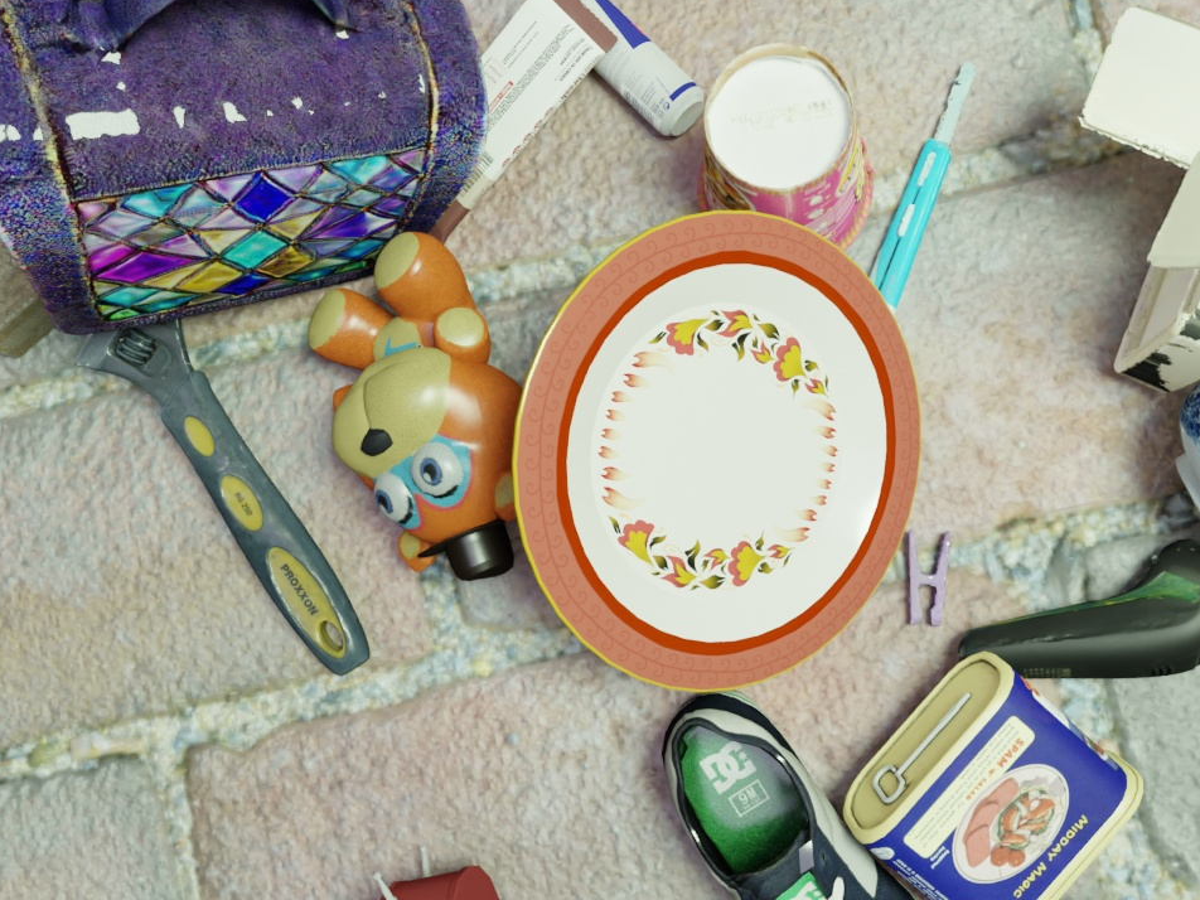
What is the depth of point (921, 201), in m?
0.617
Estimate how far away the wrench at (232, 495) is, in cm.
62.2
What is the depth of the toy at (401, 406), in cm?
59.4
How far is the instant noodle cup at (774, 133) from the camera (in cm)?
58.2
